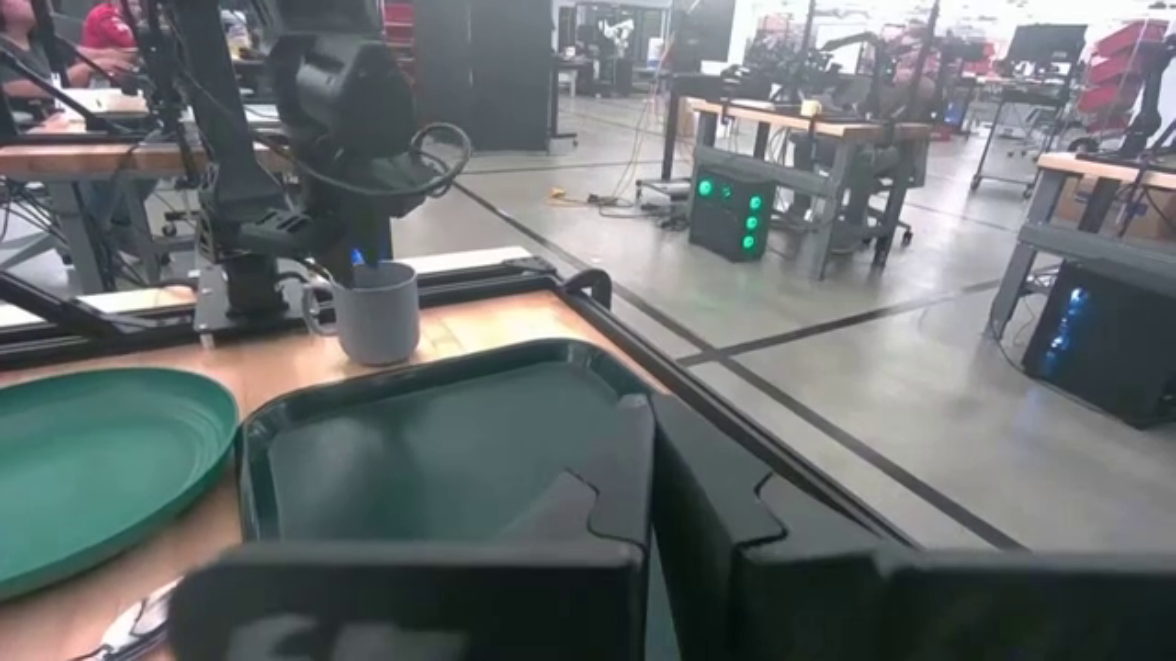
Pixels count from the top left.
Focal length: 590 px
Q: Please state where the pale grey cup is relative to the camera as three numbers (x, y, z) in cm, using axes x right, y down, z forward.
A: (-21.4, -2.5, 59.3)
